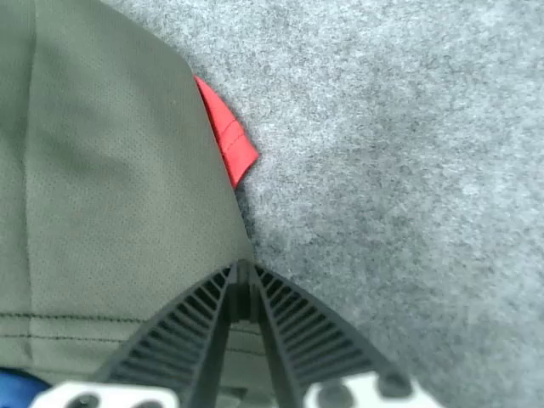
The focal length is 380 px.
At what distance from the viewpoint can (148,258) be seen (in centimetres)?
14.5

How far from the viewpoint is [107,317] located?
0.457 ft

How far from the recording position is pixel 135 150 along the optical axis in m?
0.152

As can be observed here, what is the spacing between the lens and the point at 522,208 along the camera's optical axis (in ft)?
0.542

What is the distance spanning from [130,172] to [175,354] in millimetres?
86

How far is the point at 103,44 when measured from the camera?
16.3 cm

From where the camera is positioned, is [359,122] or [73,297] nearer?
[73,297]

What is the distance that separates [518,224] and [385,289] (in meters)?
0.063

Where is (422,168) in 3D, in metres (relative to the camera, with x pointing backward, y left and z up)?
(-0.176, -0.069, 0.017)

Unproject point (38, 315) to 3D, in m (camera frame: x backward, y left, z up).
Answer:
(-0.137, 0.082, -0.039)

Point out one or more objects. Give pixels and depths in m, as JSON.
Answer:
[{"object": "olive green shirt", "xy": [111, 188], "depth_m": 0.150}]

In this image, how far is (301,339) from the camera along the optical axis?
93 millimetres

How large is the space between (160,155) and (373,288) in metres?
0.107

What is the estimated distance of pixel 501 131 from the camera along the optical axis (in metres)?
0.173

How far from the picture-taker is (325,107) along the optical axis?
0.627 ft

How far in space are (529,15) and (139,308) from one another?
217mm

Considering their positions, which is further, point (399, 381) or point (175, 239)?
point (175, 239)

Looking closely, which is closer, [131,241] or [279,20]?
[131,241]
